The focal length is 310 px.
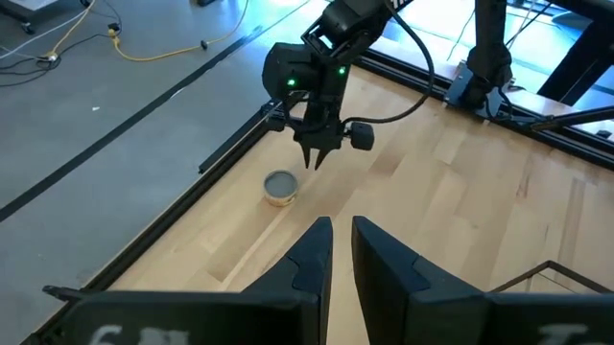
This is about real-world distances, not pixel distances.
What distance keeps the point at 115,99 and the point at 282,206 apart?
6.227 feet

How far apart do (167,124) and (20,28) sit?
1685 millimetres

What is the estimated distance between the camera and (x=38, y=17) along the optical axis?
2.464 m

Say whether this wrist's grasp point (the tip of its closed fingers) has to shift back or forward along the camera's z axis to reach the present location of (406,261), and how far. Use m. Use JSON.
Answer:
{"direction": "back", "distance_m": 0.038}

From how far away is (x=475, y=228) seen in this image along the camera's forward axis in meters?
0.590

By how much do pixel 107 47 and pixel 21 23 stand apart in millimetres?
771

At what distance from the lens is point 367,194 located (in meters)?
0.628

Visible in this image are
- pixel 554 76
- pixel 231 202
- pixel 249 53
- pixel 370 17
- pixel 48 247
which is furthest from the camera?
pixel 249 53

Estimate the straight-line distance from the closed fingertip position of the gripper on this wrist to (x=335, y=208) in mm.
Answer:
500

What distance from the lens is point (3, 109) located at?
1.893 meters

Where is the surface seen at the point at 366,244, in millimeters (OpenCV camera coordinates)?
(15, 18, 83)

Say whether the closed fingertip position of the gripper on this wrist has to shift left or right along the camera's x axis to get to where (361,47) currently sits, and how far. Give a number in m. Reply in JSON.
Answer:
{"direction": "right", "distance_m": 0.062}

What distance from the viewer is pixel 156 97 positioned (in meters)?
1.991

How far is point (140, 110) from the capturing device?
1.919 m

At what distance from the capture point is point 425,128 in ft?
2.438

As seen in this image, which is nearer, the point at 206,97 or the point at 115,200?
the point at 115,200

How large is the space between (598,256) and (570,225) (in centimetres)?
6.5

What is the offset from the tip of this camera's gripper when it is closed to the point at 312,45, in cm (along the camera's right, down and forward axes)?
(-0.6, -20.5, 33.2)

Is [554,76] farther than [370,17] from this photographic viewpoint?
Yes

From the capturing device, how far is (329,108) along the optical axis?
49.8 cm

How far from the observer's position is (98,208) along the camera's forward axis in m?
1.527

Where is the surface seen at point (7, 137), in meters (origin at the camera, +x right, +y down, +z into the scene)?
(-1.742, -0.221, 1.771)

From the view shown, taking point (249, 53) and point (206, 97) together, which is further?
point (249, 53)

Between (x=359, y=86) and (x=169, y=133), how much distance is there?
1376 mm

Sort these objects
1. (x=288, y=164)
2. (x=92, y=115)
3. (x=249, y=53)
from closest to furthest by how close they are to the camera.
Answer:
1. (x=288, y=164)
2. (x=92, y=115)
3. (x=249, y=53)

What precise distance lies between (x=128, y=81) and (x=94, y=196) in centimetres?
91.1

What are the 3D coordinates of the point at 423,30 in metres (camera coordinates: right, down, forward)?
(0.966, -1.237, 2.616)
